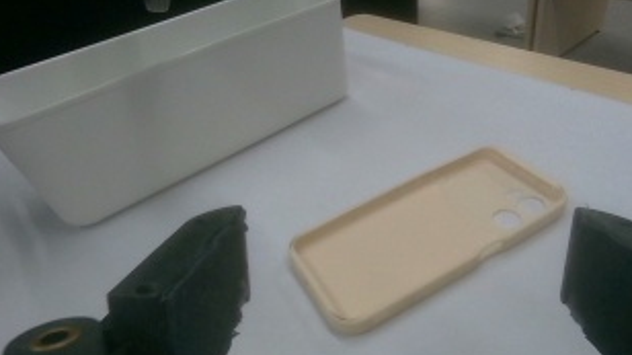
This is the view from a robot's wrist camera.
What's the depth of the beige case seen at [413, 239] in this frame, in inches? 11.0 inches
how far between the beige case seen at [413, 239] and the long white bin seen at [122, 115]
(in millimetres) 213 millimetres
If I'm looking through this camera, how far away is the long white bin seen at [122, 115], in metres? 0.302 metres
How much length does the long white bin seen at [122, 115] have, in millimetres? 255 millimetres
